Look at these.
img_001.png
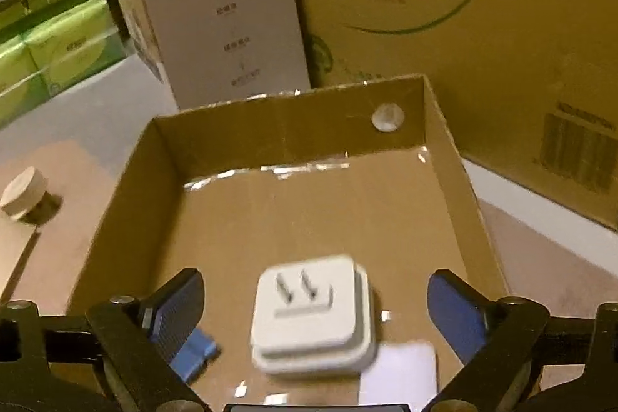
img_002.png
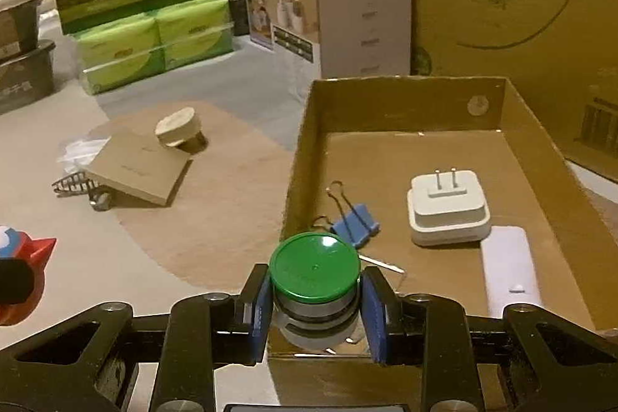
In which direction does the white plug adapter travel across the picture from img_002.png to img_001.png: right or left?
left

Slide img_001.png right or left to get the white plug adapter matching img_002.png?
right

